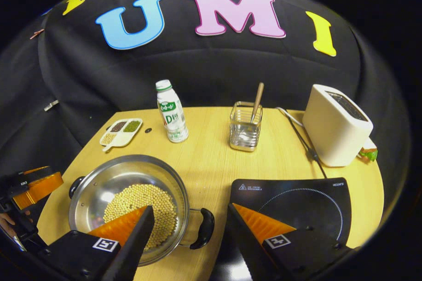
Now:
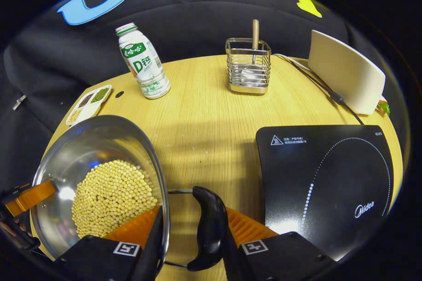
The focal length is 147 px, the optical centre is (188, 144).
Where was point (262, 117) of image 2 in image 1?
[245, 169]
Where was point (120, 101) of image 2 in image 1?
[149, 137]
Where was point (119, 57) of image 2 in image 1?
[150, 92]
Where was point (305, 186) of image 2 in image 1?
hidden
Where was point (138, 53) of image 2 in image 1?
[170, 110]
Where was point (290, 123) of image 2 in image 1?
[264, 174]
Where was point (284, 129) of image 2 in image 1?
[250, 180]
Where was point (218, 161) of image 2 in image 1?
[210, 196]
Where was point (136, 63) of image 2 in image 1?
[167, 116]
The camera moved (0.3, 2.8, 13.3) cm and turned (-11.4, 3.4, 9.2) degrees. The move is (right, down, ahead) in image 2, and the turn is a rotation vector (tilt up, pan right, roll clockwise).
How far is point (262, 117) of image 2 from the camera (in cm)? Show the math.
Match in image 1: (245, 169)
Lens distortion: too large to triangulate
Depth by eye ~ 21.6 cm
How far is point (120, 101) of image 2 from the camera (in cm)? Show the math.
Match in image 1: (149, 137)
Lens distortion: too large to triangulate
Depth by eye ~ 34.6 cm
